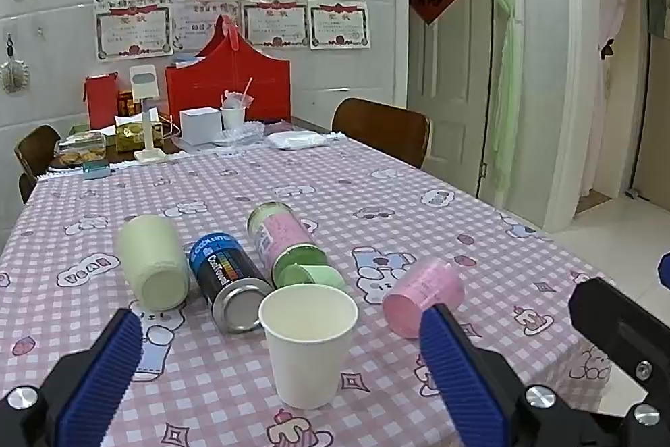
Viewing this photo the right way up, on which side of the white paper cup at <307, 321> does the pink cup at <434, 281> appear: left or right?
(A) left
(B) right

B

If the arm picks up objects in order from the right of the image to the left, which does it grab first, the pink cup at <434, 281> or the white paper cup at <307, 321>?
(A) the white paper cup
(B) the pink cup

B

